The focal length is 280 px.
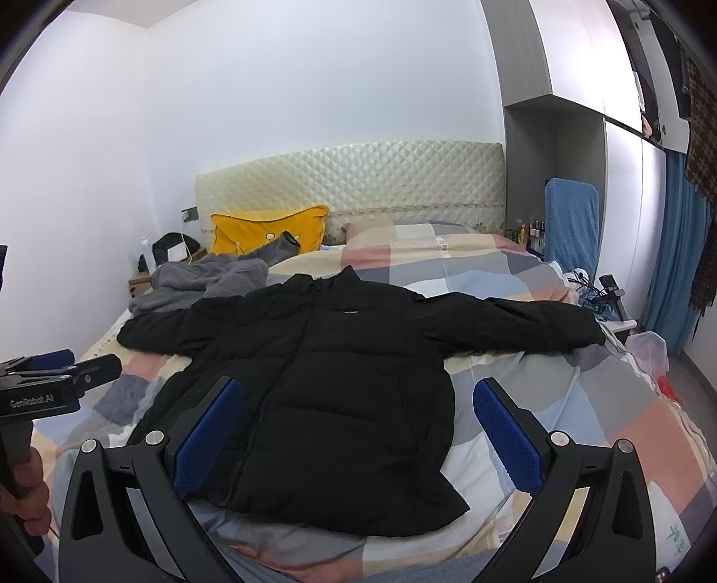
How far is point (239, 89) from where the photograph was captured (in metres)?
1.147

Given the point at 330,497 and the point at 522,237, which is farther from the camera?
the point at 522,237

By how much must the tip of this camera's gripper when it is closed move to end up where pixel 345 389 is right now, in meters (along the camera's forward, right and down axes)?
(0.283, -0.016, 0.103)

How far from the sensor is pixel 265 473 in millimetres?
262

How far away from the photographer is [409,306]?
2.223 ft

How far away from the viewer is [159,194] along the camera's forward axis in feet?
4.740

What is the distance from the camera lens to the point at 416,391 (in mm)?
430

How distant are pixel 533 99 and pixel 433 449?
4.588 ft

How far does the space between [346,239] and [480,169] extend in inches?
31.95

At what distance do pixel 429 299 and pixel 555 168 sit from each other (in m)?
1.348

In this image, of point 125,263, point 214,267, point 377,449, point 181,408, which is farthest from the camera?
point 125,263

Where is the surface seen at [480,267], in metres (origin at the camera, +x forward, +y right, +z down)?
(0.856, 0.421, -0.105)

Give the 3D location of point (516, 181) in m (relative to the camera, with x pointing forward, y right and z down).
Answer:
(1.232, 0.897, -0.652)

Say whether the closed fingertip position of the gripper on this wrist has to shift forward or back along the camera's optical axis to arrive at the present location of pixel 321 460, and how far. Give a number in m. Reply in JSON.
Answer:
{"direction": "forward", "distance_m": 0.156}

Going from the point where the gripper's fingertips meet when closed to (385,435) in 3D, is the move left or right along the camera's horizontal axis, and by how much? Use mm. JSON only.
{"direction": "right", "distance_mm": 39}

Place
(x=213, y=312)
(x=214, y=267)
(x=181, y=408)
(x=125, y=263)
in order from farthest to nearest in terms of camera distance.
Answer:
1. (x=125, y=263)
2. (x=214, y=267)
3. (x=213, y=312)
4. (x=181, y=408)

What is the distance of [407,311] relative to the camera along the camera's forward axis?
2.130 feet

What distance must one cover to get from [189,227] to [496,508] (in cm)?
197.8

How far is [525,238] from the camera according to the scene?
1.263 meters

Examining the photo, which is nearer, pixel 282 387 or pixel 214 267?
pixel 282 387

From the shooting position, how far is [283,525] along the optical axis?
9.54 inches

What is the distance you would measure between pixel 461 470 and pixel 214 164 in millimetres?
1785

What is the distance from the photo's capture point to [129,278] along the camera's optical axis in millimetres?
1289

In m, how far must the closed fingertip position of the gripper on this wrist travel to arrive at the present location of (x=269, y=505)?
0.232

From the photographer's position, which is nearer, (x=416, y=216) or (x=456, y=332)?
(x=456, y=332)

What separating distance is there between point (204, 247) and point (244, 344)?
52.57 inches

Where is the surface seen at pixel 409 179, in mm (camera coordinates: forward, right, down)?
(1277, 276, -604)
